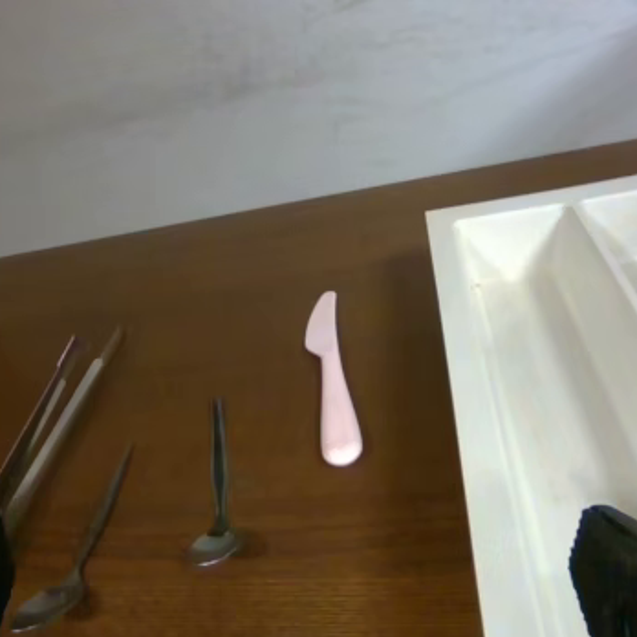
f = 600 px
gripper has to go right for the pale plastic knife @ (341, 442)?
yes
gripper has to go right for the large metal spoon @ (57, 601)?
no
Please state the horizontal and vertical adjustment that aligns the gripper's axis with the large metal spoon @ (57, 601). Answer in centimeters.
left by 11.3 centimeters, then down by 16.8 centimeters
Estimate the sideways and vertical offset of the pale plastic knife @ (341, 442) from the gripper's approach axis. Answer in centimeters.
right by 2.4 centimeters, then down by 12.0 centimeters
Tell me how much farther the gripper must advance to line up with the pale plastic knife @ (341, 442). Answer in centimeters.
about 18.7 centimeters
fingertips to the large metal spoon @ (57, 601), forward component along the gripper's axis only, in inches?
about 4.9 inches
